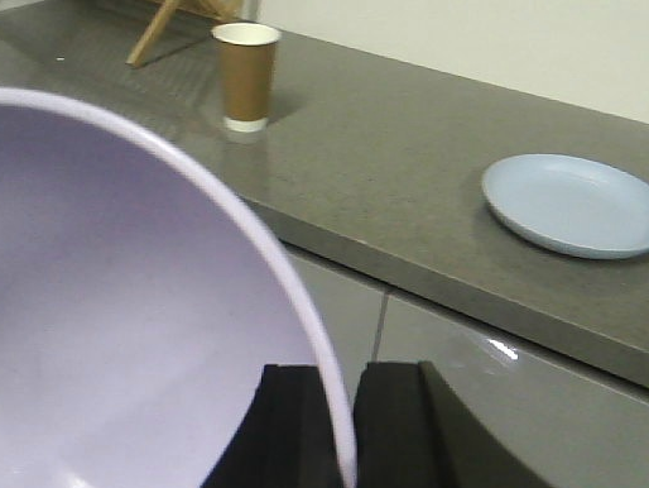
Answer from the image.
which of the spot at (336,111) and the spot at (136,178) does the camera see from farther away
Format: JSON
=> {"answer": "spot at (336,111)"}
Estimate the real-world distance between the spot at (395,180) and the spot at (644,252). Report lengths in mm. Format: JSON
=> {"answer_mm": 311}
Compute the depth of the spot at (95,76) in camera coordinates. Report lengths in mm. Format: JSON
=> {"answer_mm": 1042}
